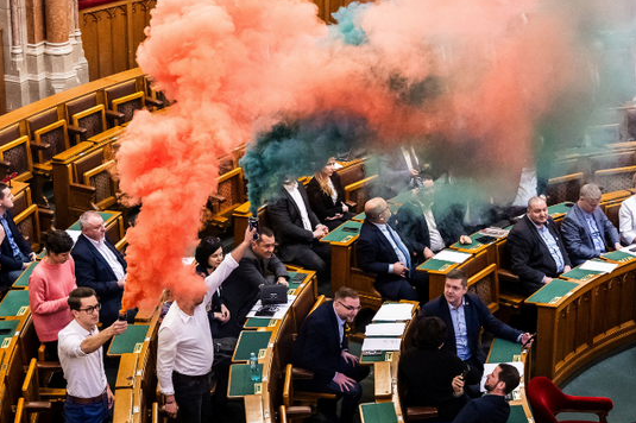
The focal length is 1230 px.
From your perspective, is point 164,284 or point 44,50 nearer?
point 164,284

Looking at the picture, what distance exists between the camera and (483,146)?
10573 millimetres

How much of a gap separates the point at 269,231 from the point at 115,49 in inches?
263

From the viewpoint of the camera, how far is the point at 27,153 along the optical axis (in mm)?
12127

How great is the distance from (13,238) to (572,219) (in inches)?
185

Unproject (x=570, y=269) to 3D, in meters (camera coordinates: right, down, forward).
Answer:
(2.13, 0.49, 10.37)

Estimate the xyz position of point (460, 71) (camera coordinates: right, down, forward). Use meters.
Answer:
(1.14, -1.12, 9.82)

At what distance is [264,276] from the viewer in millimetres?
10027

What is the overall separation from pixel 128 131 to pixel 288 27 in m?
1.49

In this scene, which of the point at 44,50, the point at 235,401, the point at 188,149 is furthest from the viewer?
the point at 44,50

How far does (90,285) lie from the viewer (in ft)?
30.1

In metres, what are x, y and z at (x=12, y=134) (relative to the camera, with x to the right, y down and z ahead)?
(-2.97, -0.75, 12.09)

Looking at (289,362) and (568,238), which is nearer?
(289,362)

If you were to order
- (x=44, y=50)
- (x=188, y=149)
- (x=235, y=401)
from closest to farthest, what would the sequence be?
(x=188, y=149), (x=235, y=401), (x=44, y=50)

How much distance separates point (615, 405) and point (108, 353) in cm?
398

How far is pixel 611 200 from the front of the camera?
11.4 metres

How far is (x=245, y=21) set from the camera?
844cm

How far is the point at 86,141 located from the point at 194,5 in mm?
4469

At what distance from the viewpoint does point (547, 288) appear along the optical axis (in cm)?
983

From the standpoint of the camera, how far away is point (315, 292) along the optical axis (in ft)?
33.5

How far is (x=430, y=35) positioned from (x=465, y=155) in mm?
1460

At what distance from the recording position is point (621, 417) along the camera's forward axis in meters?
9.49

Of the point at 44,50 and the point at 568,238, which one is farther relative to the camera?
the point at 44,50
